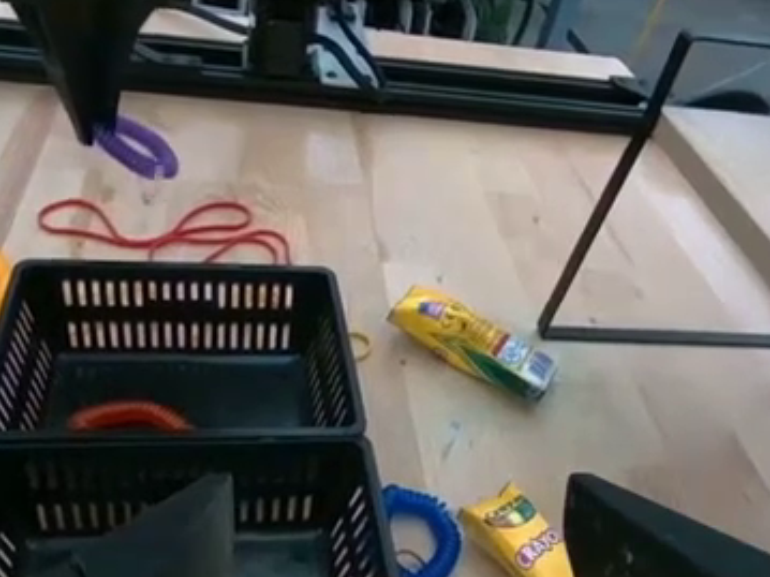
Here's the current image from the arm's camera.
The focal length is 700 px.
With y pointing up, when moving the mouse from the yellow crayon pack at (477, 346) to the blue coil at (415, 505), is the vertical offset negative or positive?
Negative
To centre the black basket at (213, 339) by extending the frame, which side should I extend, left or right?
Left
